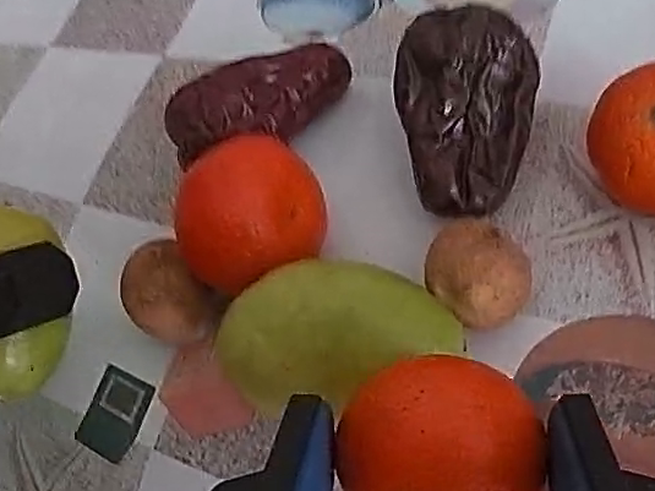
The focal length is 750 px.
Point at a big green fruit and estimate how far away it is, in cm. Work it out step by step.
Pixel: (316, 323)
Opposite edges: (228, 378), (420, 286)
Span in the image = sqrt((420 - 228)**2 + (378 - 286)**2) = 213 px
Physical span ~ 4.6 cm
Distance from the camera = focal length * physical span / span in the image = 750 * 4.6 / 213 = 16.2 cm
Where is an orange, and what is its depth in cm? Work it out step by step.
Pixel: (249, 213)
Opposite edges: (177, 242), (314, 176)
Span in the image = sqrt((314 - 177)**2 + (242 - 176)**2) = 152 px
Physical span ~ 3.7 cm
Distance from the camera = focal length * physical span / span in the image = 750 * 3.7 / 152 = 18.3 cm
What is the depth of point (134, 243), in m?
0.215
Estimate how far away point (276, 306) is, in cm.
15.4
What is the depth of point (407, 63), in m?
0.184
